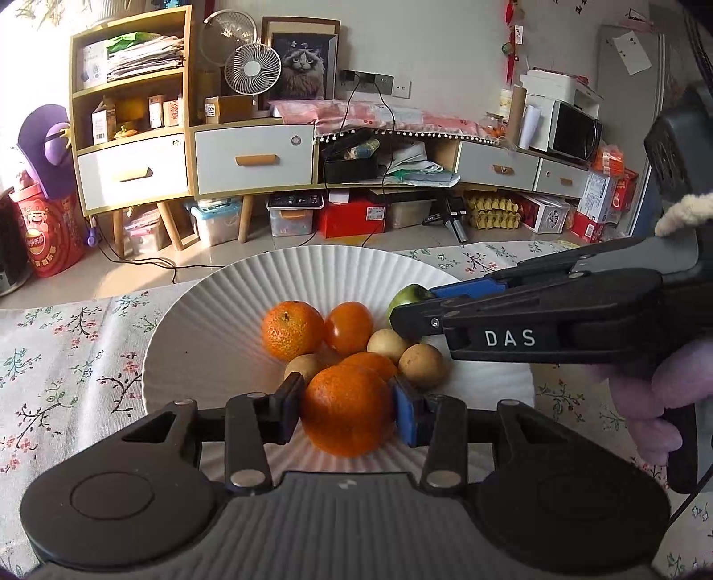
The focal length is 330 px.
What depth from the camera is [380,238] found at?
114.6 cm

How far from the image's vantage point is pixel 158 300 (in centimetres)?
24.5

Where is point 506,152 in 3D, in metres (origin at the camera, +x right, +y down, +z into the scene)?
(0.639, -0.608, 1.114)

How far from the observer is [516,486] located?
53 millimetres

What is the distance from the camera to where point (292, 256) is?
0.242 metres

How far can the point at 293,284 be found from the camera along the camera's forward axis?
0.231 metres

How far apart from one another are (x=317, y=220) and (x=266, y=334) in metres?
1.006

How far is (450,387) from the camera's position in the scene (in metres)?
0.174

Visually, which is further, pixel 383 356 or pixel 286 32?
pixel 286 32

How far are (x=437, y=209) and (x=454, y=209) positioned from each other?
0.086 meters

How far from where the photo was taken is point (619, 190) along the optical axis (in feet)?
4.182

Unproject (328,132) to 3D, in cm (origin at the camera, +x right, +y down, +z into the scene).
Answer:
(-5.4, -51.7, 90.1)

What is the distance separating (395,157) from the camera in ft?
3.485

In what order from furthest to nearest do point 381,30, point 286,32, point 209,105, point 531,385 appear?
1. point 381,30
2. point 286,32
3. point 209,105
4. point 531,385

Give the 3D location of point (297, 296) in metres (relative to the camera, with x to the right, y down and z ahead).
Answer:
(-0.034, -0.007, 0.228)

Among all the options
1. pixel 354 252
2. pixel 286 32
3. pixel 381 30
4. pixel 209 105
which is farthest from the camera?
pixel 381 30

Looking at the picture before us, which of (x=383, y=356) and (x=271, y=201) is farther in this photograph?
(x=271, y=201)

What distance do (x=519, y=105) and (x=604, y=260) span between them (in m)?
1.355

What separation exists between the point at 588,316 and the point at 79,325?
0.322 meters

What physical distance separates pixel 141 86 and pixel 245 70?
340 millimetres

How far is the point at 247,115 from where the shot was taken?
0.846 meters

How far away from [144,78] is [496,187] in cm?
131.0
